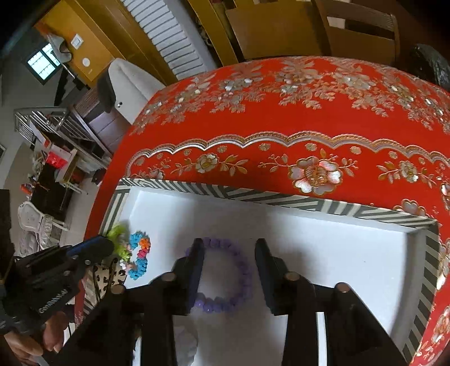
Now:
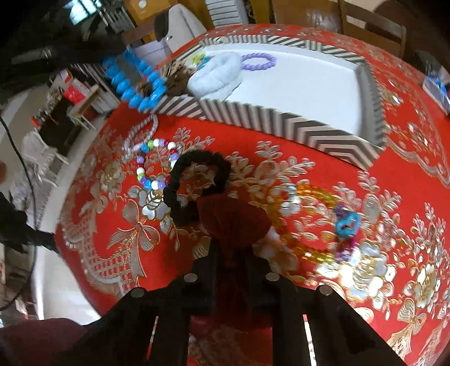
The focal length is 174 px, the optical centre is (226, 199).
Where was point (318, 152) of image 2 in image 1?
out of view
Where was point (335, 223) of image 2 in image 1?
out of view
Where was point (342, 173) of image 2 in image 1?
out of view
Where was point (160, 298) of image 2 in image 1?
on the gripper
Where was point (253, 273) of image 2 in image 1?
on the gripper
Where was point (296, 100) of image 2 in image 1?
out of view
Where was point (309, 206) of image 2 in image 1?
out of view
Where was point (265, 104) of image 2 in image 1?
out of view
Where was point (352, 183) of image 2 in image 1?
out of view
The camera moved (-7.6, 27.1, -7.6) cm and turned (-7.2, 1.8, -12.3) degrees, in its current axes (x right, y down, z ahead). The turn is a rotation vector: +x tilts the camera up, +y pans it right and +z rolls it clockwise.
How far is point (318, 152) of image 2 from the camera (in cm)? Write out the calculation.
Match in image 1: out of view, so can't triangulate
Depth by eye ~ 14.3 cm
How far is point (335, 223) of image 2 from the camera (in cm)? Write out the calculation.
Match in image 1: out of view, so can't triangulate
Depth by eye ~ 11.8 cm
